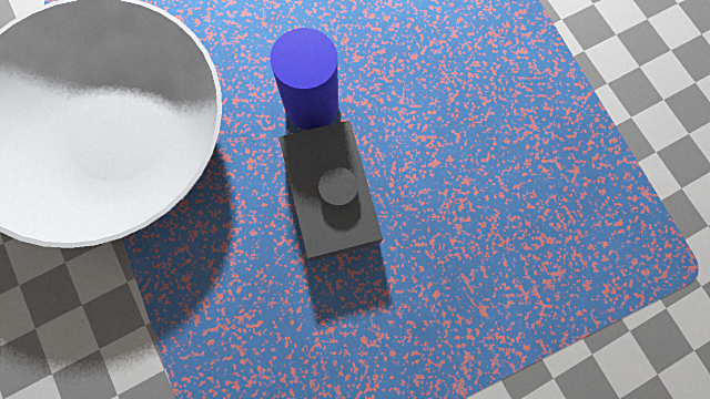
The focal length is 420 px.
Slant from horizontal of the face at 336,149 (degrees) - 0°
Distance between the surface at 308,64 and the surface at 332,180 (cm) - 7 centimeters
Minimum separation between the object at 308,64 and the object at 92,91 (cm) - 4 centimeters
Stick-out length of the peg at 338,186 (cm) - 1 centimeter
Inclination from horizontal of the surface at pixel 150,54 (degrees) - 38°
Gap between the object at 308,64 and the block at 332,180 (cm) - 1 centimeter
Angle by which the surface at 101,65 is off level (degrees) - 30°
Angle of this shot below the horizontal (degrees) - 77°
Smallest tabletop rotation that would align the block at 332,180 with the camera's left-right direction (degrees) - 75°
